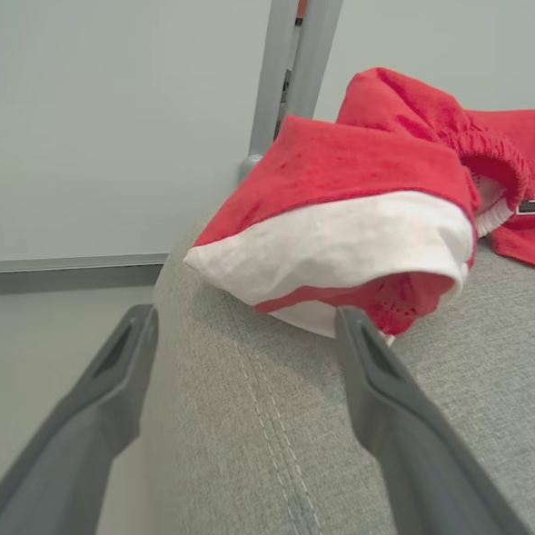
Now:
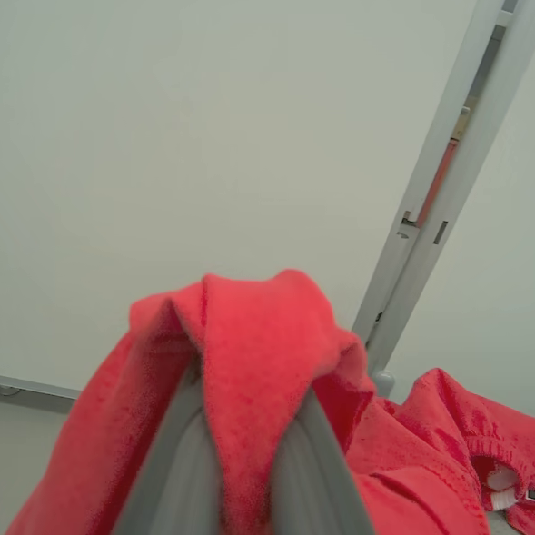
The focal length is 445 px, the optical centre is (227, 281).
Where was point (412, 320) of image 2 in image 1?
[328, 78]
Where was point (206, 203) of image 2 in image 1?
out of view
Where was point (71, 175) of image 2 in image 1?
out of view
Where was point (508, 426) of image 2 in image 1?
[484, 123]
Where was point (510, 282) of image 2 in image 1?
[438, 2]
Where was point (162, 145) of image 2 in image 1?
out of view
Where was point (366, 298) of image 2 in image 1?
[267, 56]
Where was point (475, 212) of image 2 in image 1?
out of view
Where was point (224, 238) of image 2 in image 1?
out of view
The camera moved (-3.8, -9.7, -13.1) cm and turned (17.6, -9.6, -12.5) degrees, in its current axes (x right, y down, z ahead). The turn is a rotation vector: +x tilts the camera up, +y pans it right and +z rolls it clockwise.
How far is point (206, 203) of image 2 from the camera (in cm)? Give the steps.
Match in image 1: out of view, so can't triangulate
Depth by eye ≈ 61.5 cm
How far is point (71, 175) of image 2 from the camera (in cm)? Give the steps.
Match in image 1: out of view, so can't triangulate
Depth by eye ≈ 60.3 cm
